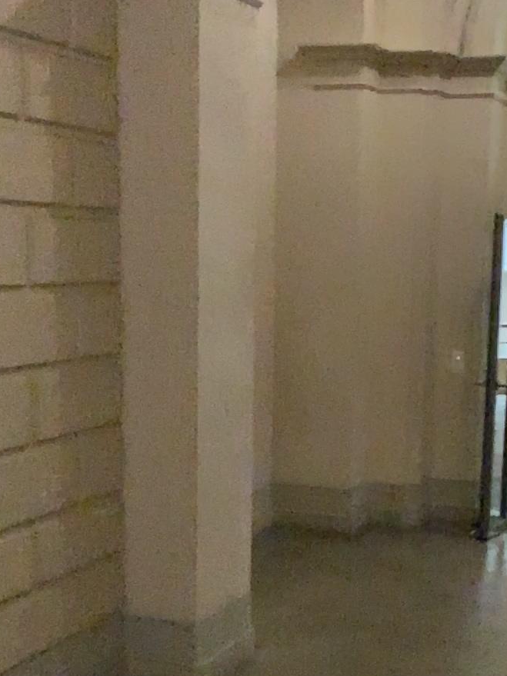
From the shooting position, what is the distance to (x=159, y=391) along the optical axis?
4.97 metres

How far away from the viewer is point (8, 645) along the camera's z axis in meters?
4.39

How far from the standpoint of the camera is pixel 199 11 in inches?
196

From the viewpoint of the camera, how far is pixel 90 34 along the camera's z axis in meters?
4.81

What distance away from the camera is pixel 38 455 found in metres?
4.55
